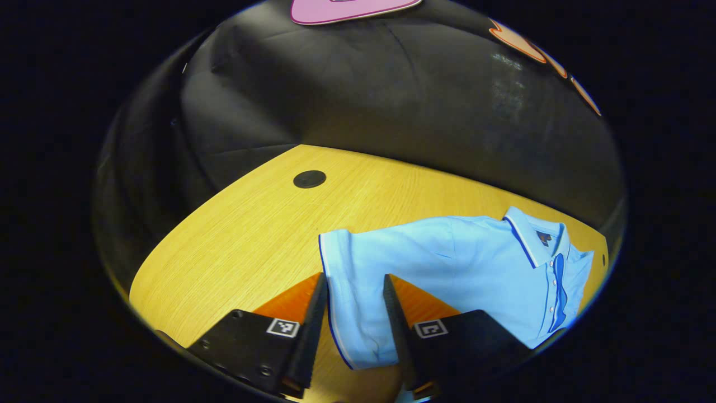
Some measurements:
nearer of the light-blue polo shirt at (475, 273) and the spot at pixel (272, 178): The light-blue polo shirt at (475, 273)
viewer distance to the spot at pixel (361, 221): 197 mm
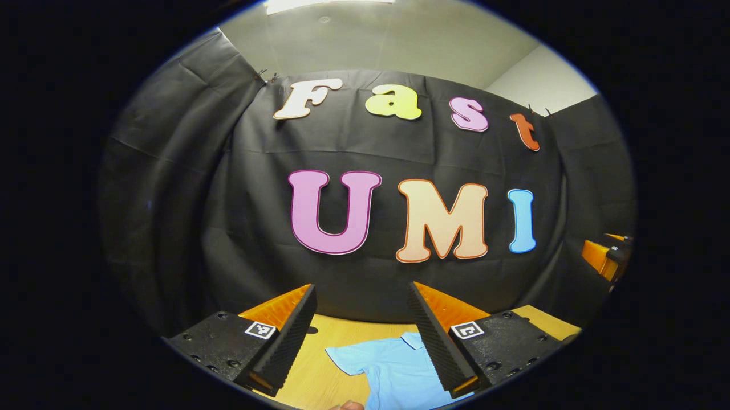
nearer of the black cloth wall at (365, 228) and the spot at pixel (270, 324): The spot at pixel (270, 324)
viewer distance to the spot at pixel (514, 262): 491 mm
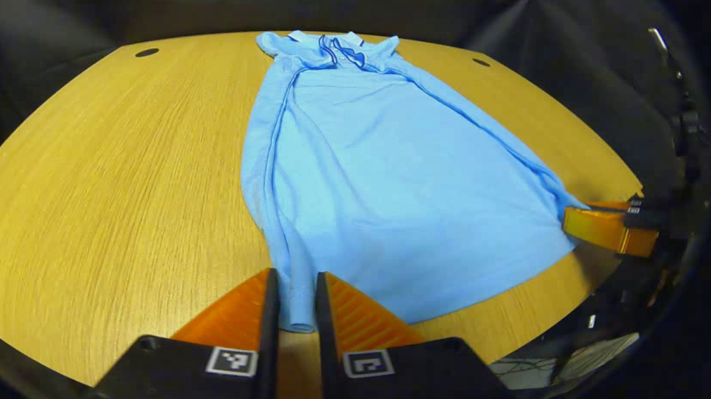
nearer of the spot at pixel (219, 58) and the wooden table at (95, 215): The wooden table at (95, 215)
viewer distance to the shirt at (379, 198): 205 mm
